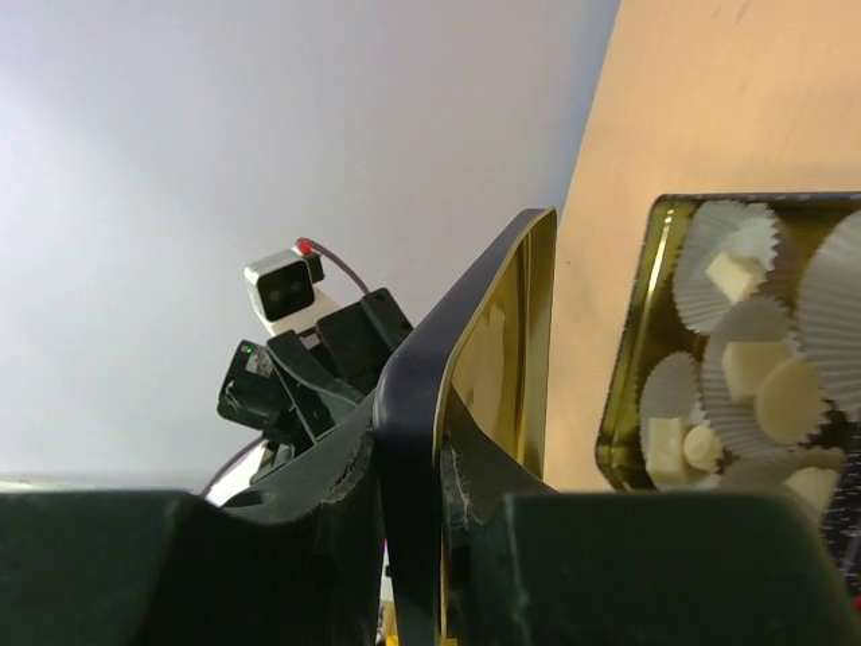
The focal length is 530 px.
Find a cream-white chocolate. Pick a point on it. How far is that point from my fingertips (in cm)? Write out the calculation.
Where the fingertips would meet: pixel (414, 395), depth ≈ 14.9 cm
Cream-white chocolate: pixel (748, 362), depth ≈ 24.1 cm
Ahead = object depth - fingertip depth = 24.1 - 14.9 = 9.2 cm
Right of the fingertips ≈ 15.0 cm
Down from the fingertips ≈ -0.3 cm
Distance = √(ahead² + right² + down²) = √(9.2² + 15.0² + (-0.3)²) = 17.6 cm
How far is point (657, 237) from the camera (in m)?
0.306
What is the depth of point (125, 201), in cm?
68.2
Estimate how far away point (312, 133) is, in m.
0.649
